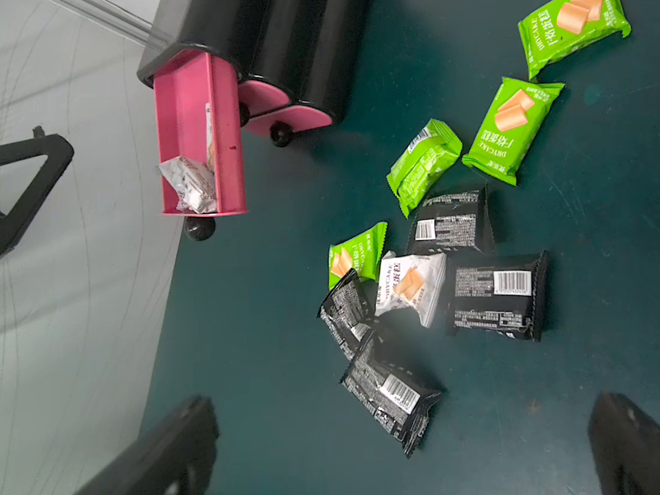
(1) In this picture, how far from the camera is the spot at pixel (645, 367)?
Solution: 20.7 cm.
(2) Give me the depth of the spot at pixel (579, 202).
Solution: Somewhere near 24.6 cm.
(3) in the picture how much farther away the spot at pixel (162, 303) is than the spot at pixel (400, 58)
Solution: That's about 46.5 cm.
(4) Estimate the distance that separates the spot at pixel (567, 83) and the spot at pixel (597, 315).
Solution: Looks like 15.7 cm.
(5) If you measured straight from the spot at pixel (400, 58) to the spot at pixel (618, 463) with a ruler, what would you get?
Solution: Estimated: 40.4 cm.
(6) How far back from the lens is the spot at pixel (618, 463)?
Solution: 8.6 cm or so.
